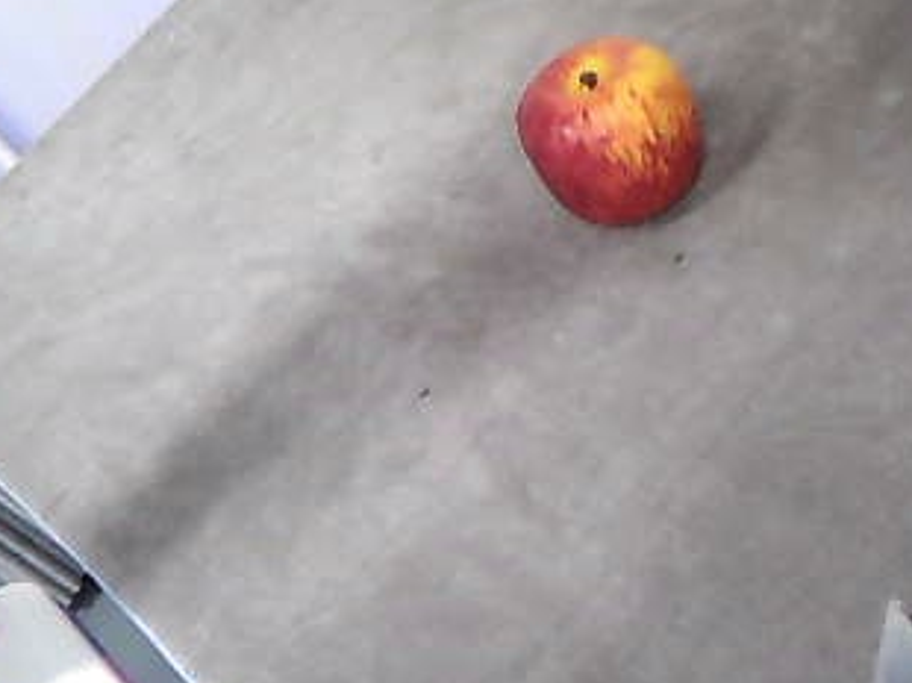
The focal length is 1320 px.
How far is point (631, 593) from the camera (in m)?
0.452
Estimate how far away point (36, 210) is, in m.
0.858
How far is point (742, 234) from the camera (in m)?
0.527
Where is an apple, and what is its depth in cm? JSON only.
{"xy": [604, 116], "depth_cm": 52.0}
